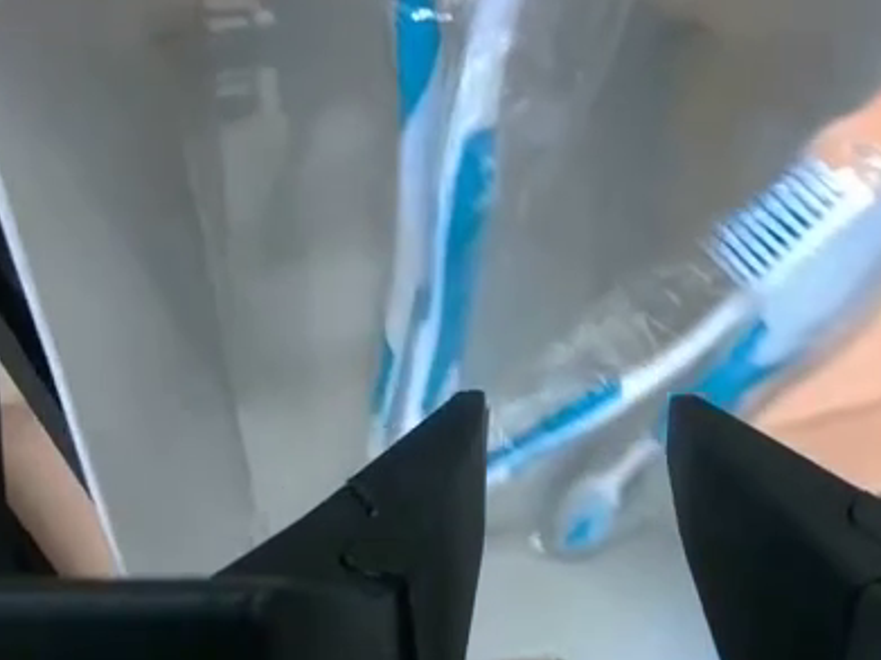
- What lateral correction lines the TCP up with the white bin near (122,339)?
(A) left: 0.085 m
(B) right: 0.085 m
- A
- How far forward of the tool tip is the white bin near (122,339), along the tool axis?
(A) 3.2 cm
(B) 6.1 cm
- A
